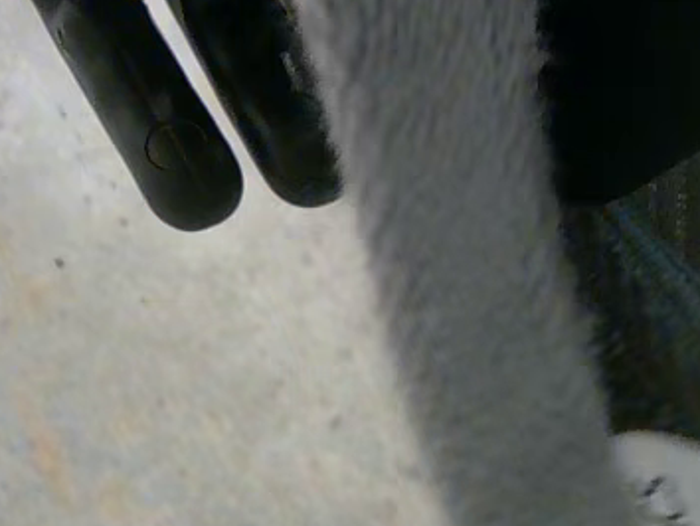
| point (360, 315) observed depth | 72 centimeters. |
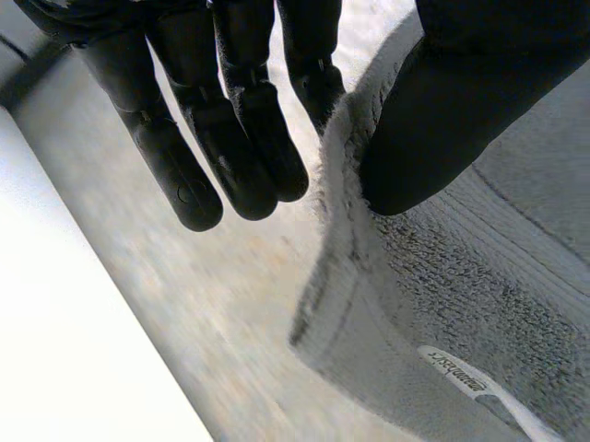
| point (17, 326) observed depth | 51 centimeters. |
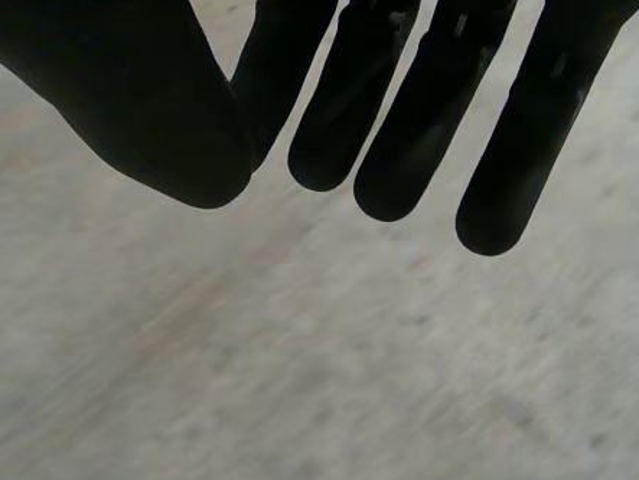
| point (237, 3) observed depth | 76 centimeters. |
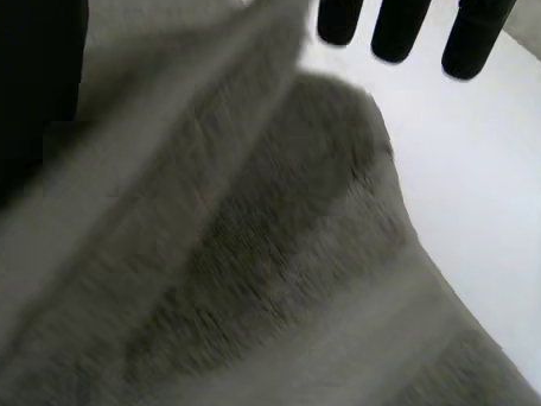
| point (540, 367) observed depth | 21 centimeters. |
